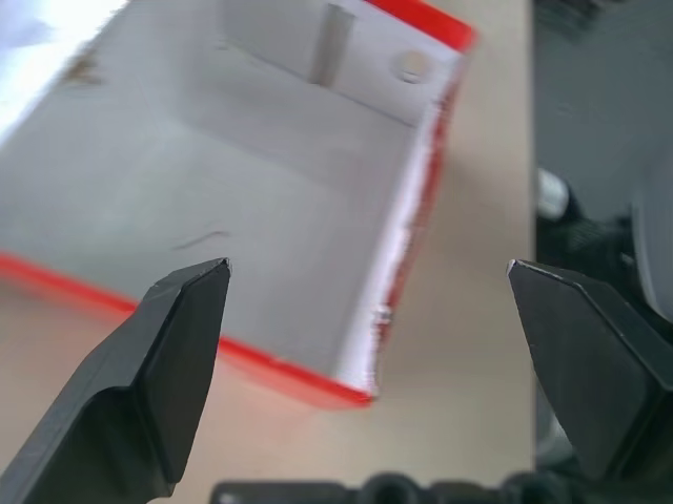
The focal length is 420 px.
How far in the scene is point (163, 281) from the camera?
0.082 m

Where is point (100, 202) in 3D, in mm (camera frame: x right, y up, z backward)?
(-117, 26, -203)

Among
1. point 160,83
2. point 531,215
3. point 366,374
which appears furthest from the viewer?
point 531,215

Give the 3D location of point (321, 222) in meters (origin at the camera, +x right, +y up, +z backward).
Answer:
(-0.009, 0.018, -0.236)

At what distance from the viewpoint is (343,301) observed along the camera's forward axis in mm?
222

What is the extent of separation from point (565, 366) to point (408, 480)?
0.147 ft

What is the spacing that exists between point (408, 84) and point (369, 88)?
0.085 ft

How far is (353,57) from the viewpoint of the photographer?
24.8cm

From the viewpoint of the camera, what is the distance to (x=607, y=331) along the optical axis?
69 millimetres

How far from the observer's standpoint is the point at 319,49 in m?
0.252

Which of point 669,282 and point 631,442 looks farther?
point 669,282

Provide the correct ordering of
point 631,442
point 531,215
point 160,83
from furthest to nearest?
point 531,215
point 160,83
point 631,442

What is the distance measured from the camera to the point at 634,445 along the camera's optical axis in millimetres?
63

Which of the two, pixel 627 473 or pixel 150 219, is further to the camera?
pixel 150 219

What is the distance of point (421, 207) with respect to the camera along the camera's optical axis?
167 millimetres

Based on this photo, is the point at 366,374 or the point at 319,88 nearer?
the point at 366,374

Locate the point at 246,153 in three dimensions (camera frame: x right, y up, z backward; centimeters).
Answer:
(-5.3, 5.8, -24.2)

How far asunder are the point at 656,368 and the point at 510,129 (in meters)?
0.267

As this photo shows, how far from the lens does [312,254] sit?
0.228 m

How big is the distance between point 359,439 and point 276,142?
0.562ft

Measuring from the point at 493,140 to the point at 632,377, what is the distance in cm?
25.2

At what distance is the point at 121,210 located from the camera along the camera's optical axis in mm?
211

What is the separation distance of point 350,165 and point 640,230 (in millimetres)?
209
